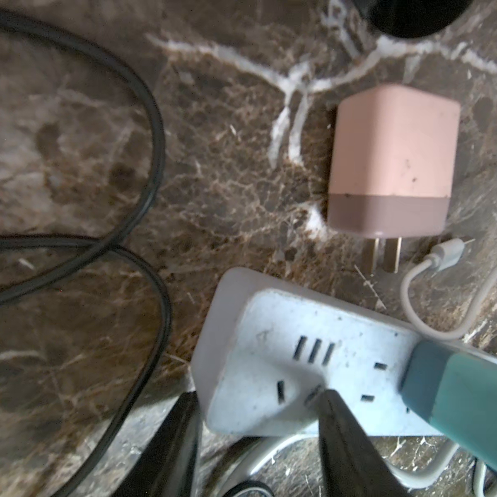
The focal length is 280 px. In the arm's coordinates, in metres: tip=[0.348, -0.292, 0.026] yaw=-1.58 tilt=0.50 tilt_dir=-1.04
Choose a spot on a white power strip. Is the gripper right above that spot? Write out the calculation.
White power strip: pixel (287, 342)
Going straight down, the gripper lands at: (257, 405)
Error right in the image ≈ 0.006 m
Error up in the image ≈ 0.026 m
Image right, in the arm's axes = (cos(yaw), sin(yaw)) = (cos(-1.58), sin(-1.58)) = (-0.009, -1.000)
Image up, in the arm's axes = (-sin(yaw), cos(yaw)) = (1.000, -0.009)
Move = error right * image right + error up * image up = 0.006 * (-0.009, -1.000) + 0.026 * (1.000, -0.009) = (0.026, -0.006) m
Target = tip + move = (0.348, -0.292) + (0.026, -0.006) = (0.374, -0.298) m
Length of the move = sqrt(0.026^2 + (-0.006)^2) = 0.027 m
Lined up (within 0.02 m)? 0.027 >= 0.02, so no
